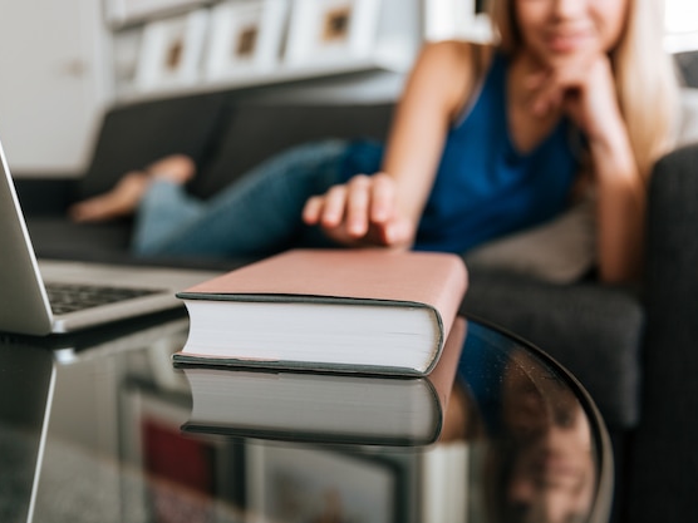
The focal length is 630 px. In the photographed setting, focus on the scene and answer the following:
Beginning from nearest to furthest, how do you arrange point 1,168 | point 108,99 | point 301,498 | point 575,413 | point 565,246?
1. point 301,498
2. point 575,413
3. point 1,168
4. point 565,246
5. point 108,99

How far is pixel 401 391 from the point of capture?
0.32 m

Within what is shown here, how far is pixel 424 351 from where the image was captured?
34 cm

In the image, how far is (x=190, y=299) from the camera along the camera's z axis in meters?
0.35

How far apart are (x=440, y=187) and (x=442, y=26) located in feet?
3.26

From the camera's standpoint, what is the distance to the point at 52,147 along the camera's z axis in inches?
128

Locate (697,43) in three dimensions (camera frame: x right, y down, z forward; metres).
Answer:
(0.83, -0.52, 1.51)

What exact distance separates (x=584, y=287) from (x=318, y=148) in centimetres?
56

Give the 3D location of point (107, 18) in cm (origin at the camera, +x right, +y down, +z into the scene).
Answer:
(-108, -108, 280)

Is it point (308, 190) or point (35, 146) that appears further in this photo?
point (35, 146)

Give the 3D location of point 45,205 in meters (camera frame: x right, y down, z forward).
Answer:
(-1.07, -0.20, 2.21)

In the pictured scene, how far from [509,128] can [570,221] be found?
19cm

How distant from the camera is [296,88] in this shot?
2.21 m

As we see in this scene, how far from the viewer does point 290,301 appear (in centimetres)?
34

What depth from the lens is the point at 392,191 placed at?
23.8 inches

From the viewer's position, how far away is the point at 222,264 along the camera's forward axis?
1.01 metres

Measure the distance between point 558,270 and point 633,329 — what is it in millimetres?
189

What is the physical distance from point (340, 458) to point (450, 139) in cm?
90

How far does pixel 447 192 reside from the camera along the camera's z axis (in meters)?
1.07

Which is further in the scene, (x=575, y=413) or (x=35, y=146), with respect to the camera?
(x=35, y=146)

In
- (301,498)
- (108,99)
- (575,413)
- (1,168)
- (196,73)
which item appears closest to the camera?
(301,498)

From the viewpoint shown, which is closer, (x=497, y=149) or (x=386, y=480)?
(x=386, y=480)

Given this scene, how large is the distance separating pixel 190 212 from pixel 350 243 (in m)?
0.75
